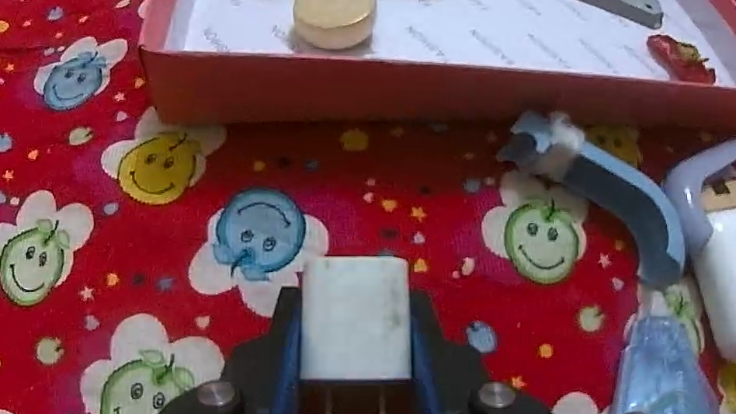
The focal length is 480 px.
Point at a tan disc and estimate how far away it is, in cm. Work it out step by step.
Position in the image: (335, 16)
Edges: (293, 15), (375, 15)
Size in the image = 375 - 293 = 82 px
Actual size ≈ 3.0 cm
Depth = focal length × actual size / size in the image = 480 × 3.0 / 82 = 17.6 cm
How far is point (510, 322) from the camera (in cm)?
12.6
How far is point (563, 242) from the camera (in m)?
0.139
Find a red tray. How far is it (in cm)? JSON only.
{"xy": [447, 98], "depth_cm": 14.0}
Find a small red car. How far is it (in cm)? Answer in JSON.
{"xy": [684, 55], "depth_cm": 17.5}
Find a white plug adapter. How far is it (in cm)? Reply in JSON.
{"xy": [358, 319], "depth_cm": 10.2}
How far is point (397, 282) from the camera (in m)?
0.107
